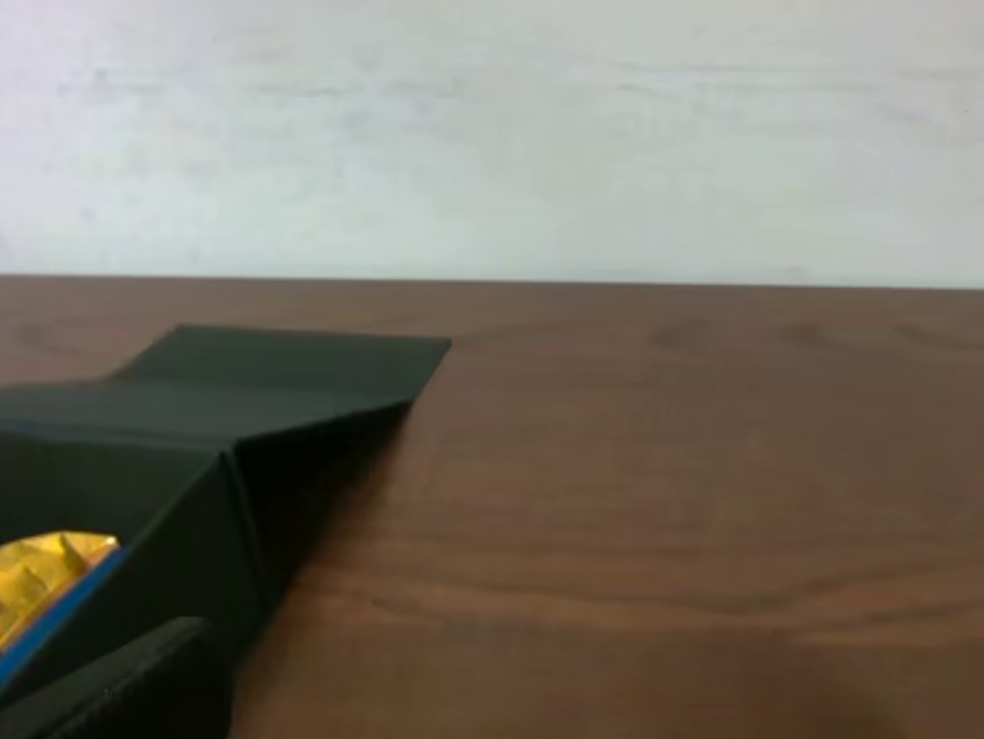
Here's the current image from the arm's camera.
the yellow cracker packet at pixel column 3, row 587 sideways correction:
Left 20.8 cm.
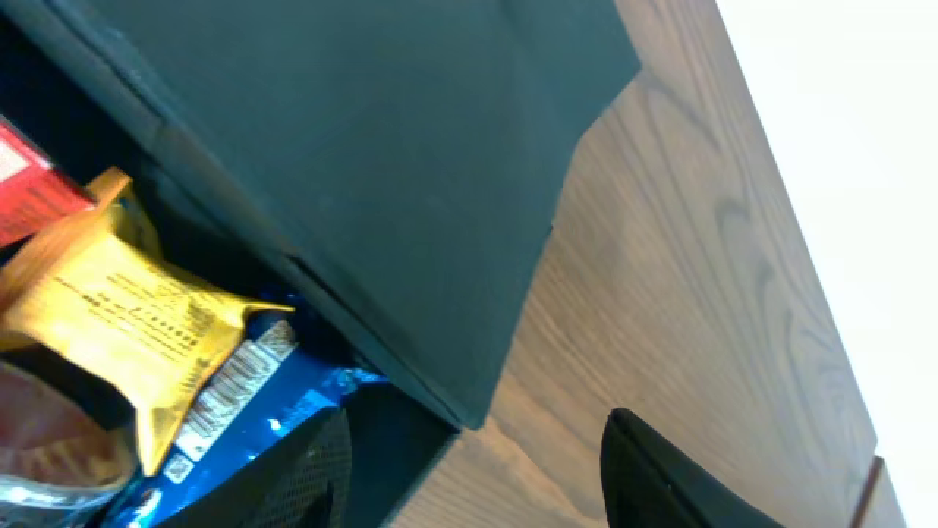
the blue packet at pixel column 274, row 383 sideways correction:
Left 6.3 cm.
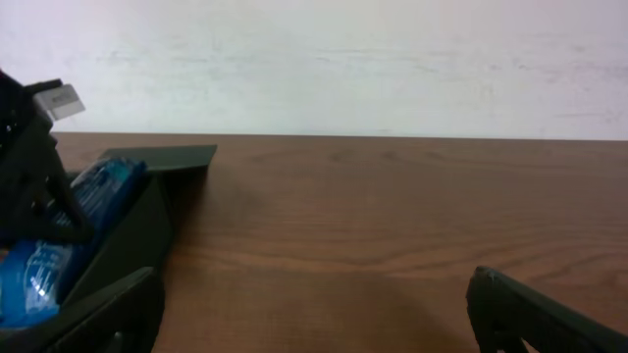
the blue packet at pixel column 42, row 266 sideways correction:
Left 18.3 cm.
